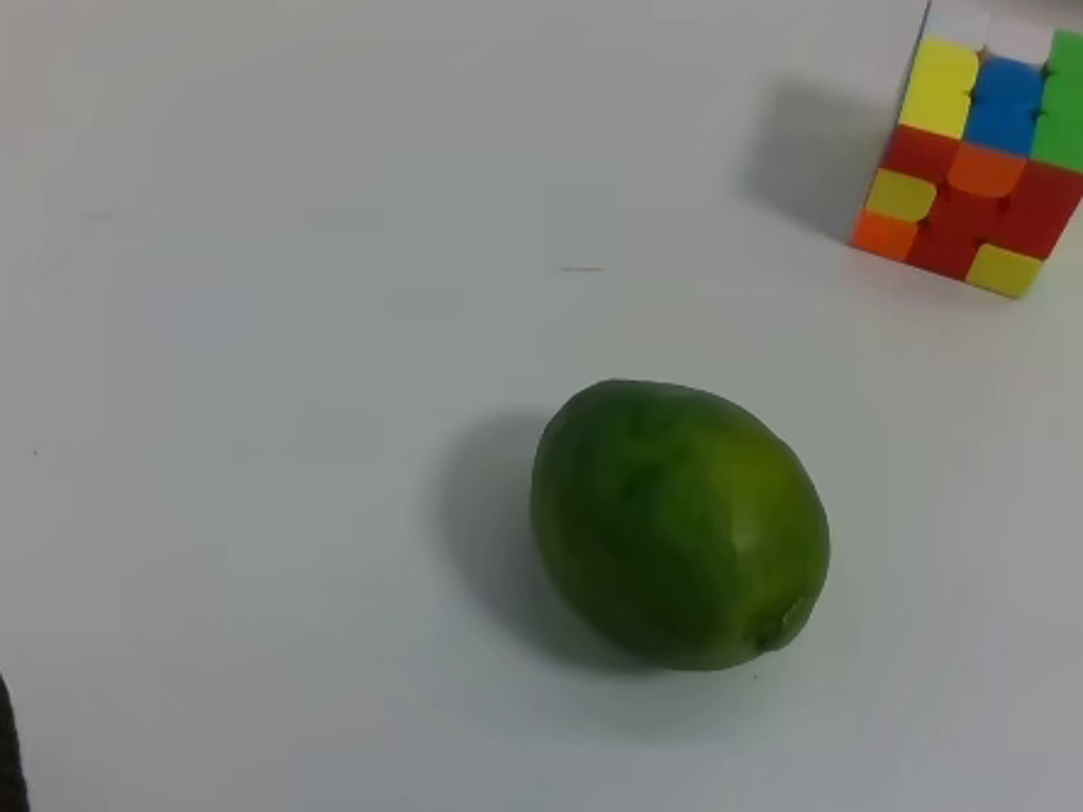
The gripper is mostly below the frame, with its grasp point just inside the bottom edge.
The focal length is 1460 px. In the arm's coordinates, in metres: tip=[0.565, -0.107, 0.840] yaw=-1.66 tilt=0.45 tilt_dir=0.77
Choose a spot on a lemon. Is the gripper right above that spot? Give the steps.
Lemon: pixel (681, 523)
Spot straight below the gripper: (839, 516)
Gap right in the image: about -0.026 m
Gap up in the image: about -0.003 m
Image right, in the arm's axes = (cos(yaw), sin(yaw)) = (cos(-1.66), sin(-1.66)) = (-0.089, -0.996)
Image up, in the arm's axes = (-sin(yaw), cos(yaw)) = (0.996, -0.089)
Move = gap right * image right + gap up * image up = -0.026 * (-0.089, -0.996) + (-0.003) * (0.996, -0.089) = (-0.001, 0.026) m
Target = tip + move = (0.565, -0.107) + (-0.001, 0.026) = (0.564, -0.081) m
Distance to move = sqrt((-0.001)^2 + 0.026^2) = 0.026 m
Lined up (within 0.02 m)? 0.026 >= 0.02, so no
